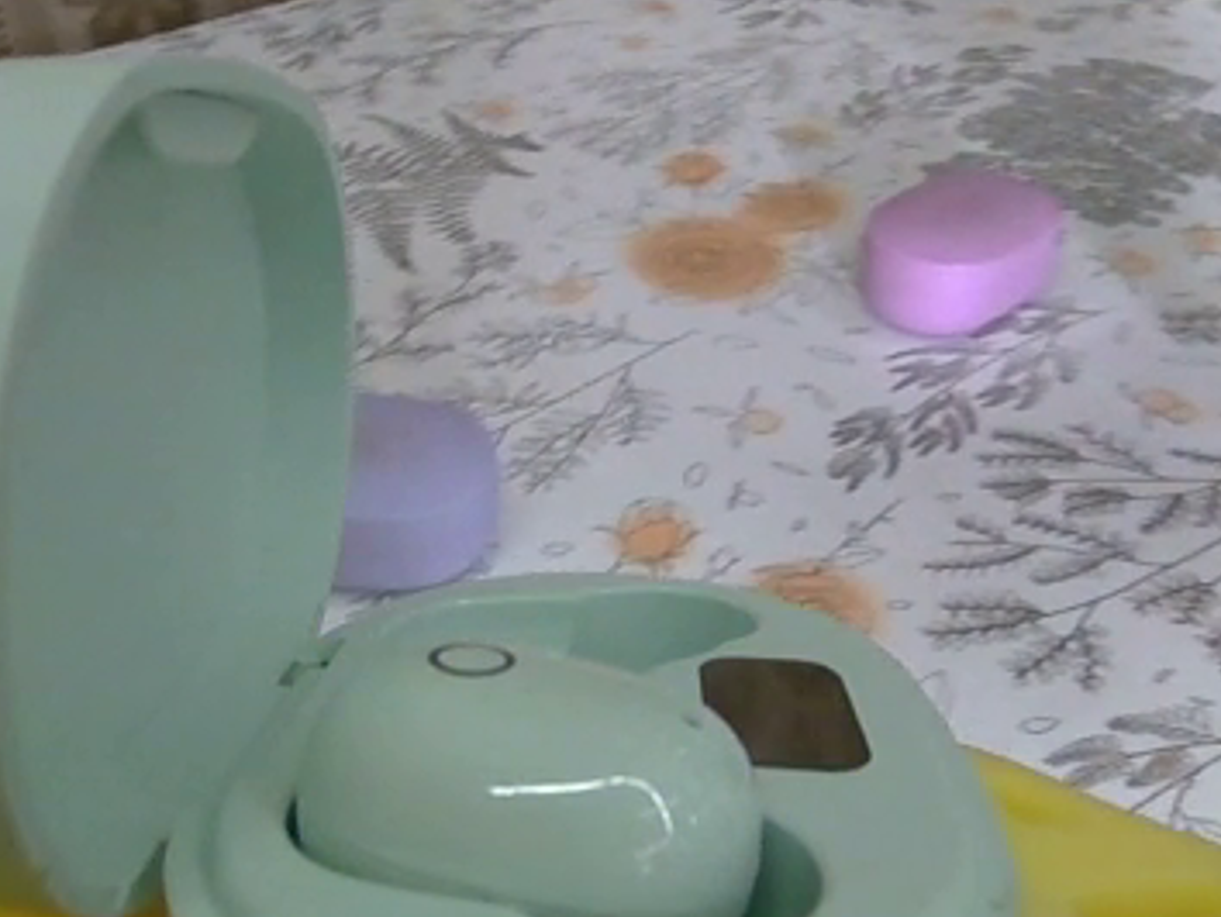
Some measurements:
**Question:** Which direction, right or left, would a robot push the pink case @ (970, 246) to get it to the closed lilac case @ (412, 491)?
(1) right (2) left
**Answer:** 2

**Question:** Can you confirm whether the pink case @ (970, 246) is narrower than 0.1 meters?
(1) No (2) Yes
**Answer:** 2

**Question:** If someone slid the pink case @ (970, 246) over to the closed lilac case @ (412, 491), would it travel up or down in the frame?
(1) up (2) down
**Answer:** 2

